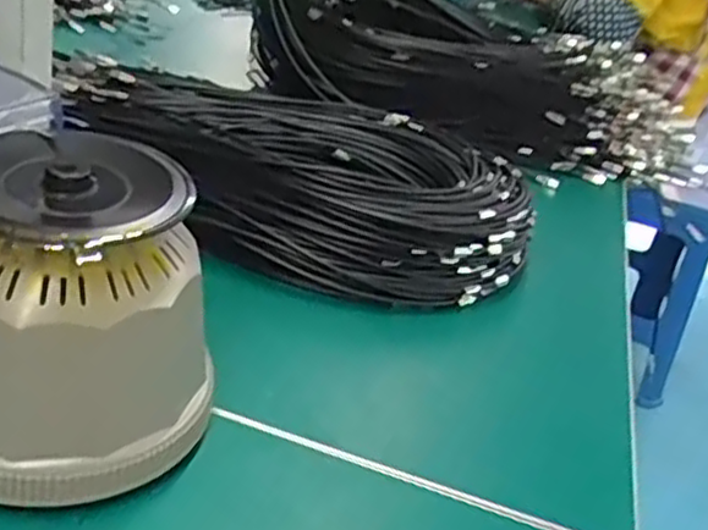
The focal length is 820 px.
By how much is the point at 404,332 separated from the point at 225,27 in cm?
72.0

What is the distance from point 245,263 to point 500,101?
1.446ft

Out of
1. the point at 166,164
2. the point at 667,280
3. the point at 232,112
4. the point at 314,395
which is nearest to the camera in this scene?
the point at 166,164

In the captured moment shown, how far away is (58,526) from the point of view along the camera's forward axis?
1.313ft

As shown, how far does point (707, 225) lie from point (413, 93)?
1027mm

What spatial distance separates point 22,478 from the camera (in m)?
0.391

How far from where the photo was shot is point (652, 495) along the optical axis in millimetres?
1778

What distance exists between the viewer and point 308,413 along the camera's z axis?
27.60 inches

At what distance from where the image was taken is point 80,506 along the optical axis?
41.0 centimetres

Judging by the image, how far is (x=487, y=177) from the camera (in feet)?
2.347

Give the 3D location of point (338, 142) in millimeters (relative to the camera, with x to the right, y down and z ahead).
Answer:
(-15, -118, 793)

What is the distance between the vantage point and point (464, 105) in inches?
36.95

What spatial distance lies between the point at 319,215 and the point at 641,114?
54.1 centimetres

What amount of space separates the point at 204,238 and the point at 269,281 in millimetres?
58

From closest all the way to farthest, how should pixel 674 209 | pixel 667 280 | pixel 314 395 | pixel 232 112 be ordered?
1. pixel 314 395
2. pixel 232 112
3. pixel 674 209
4. pixel 667 280

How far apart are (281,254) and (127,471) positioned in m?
0.238

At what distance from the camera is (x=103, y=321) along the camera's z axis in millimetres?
374

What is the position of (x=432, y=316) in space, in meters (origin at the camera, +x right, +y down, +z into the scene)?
(0.061, 0.041, 0.643)

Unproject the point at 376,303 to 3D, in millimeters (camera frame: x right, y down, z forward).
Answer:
(17, 29, 622)

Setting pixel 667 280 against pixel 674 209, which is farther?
pixel 667 280

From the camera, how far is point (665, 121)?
1021 millimetres

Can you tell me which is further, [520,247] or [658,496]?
[658,496]

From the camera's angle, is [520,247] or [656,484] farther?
[656,484]
